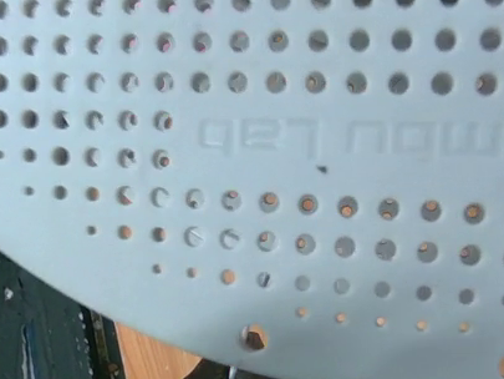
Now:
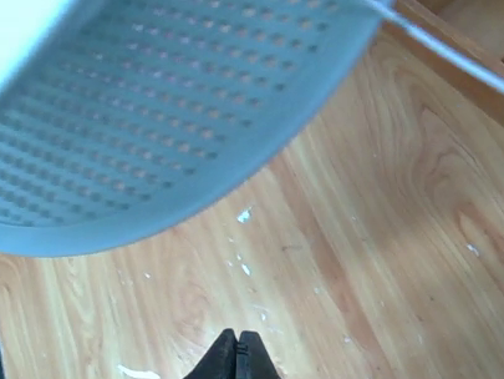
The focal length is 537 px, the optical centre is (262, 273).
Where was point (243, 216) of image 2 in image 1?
hidden
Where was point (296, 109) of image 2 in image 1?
moved
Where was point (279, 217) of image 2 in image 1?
hidden
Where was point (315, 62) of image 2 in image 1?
moved
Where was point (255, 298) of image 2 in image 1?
hidden
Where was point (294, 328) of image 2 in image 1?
hidden
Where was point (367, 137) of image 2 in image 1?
out of view
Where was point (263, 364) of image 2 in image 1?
on the gripper
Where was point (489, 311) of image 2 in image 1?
out of view
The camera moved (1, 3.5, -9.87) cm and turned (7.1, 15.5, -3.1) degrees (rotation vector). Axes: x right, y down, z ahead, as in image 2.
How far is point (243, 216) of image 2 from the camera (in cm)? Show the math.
Match in image 1: hidden, so can't triangulate
Estimated depth: about 39.8 cm
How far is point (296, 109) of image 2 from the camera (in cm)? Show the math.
Match in image 1: it moved, so can't triangulate
Estimated depth: about 11.1 cm
